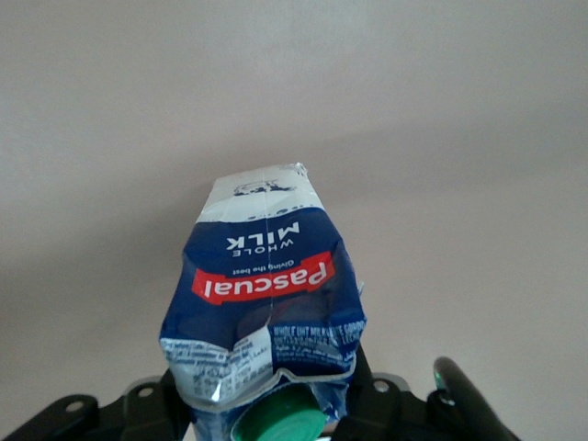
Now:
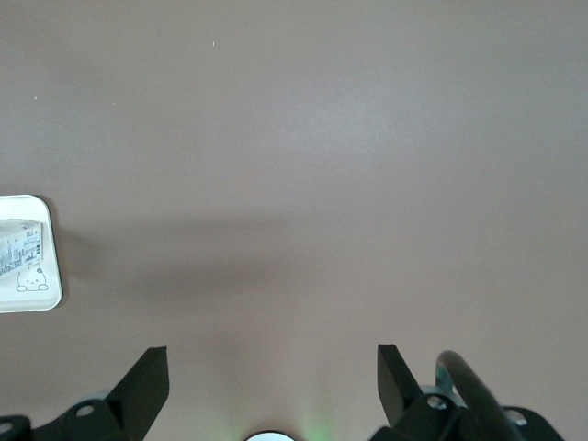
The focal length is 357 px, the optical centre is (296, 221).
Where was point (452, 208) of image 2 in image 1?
[526, 54]
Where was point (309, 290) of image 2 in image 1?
hidden
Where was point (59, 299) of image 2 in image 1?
out of view
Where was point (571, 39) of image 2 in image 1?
out of view
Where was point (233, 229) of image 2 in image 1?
[173, 192]
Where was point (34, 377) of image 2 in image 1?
out of view
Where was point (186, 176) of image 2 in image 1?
[61, 128]
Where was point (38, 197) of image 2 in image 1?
out of view
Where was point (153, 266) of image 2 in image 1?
[77, 282]
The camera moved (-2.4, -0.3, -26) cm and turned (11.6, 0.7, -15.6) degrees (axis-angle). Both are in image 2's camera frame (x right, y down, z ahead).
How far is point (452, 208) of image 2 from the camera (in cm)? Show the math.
Same point in image 1: (526, 54)
Lens distortion: small
With the camera's turn undone = (526, 54) rotated by (-11.6, -0.7, 15.6) degrees = (533, 197)
Parallax in x = 533 - 452 = 81 px
Pixels from centre = 533 - 296 = 237 px
Depth = (focal length · move right - pixels from centre · move ahead) / parallax = (357 · (-2.4) - 237 · (-26)) / 81 = (-856.8 - (-6162)) / 81 = 5305.2 / 81 = 65.5 cm
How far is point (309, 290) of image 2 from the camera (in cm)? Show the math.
Same point in image 1: hidden, so can't triangulate
Estimated depth ≈ 67.7 cm
